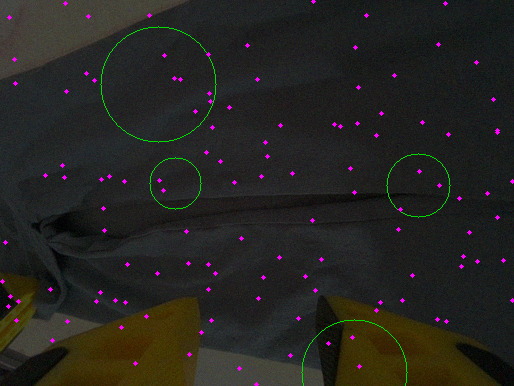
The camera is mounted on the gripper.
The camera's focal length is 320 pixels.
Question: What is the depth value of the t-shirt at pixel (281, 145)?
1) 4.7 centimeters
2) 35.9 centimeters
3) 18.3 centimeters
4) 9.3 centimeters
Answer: 3

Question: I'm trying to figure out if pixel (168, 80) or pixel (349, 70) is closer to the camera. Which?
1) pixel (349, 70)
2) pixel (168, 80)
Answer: 1

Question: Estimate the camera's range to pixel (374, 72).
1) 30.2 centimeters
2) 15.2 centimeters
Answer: 2

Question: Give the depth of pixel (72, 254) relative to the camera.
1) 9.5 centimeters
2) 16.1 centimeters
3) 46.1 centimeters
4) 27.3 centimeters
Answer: 4

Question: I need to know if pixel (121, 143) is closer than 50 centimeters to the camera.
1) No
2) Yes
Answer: 2

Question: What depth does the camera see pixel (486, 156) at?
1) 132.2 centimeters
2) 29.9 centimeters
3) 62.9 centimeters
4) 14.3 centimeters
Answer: 4

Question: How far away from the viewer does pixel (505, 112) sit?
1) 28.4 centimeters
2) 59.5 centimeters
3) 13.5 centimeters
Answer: 3

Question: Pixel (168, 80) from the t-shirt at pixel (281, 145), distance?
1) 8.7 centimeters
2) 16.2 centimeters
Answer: 1

